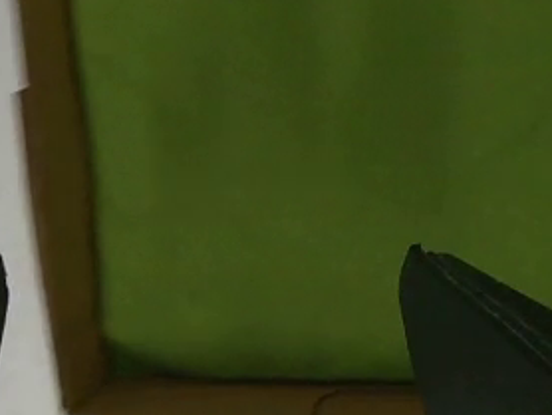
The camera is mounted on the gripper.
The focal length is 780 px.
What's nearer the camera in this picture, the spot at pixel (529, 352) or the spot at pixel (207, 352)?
the spot at pixel (529, 352)
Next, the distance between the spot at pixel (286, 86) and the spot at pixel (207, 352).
0.080 m
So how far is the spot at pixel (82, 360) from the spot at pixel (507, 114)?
0.135 m
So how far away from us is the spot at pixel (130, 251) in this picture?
0.233 m
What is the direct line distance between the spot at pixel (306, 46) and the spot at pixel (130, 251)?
0.079 m
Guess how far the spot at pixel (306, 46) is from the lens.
0.216 m
